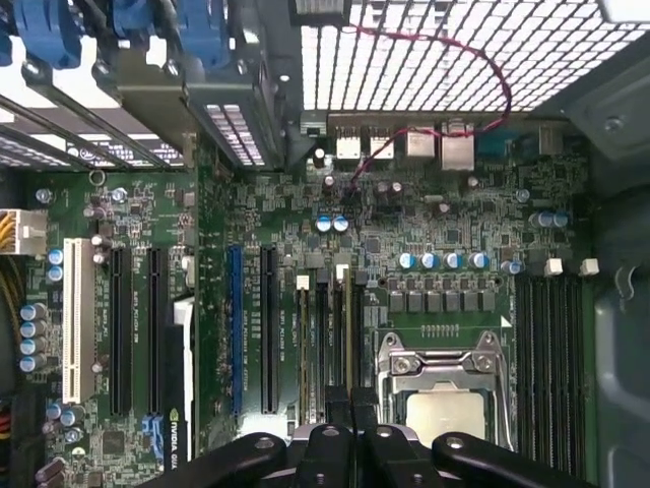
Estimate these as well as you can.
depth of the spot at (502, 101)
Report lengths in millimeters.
181 millimeters
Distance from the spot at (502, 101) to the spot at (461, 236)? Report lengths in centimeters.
7.7 centimeters
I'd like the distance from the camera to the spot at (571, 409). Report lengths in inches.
8.9 inches
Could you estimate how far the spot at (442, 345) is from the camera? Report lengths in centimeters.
22.7 centimeters
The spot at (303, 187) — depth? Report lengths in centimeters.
22.8 centimeters
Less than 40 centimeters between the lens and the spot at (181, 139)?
yes
